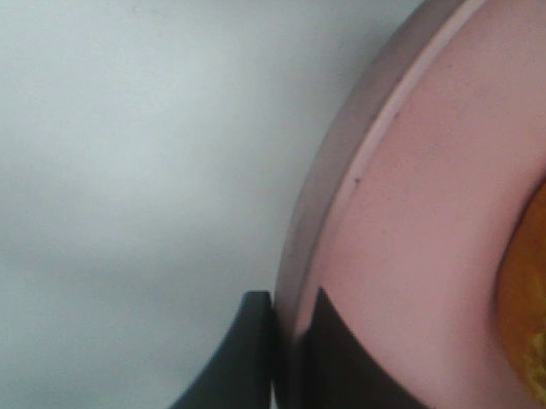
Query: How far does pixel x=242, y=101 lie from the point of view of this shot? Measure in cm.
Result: 20.7 cm
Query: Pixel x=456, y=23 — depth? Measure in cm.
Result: 8.2 cm
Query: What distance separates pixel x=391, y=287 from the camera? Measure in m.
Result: 0.129 m
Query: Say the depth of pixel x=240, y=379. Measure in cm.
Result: 8.0 cm
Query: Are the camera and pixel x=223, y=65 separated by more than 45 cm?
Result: No
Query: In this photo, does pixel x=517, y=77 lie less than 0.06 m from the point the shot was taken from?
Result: No
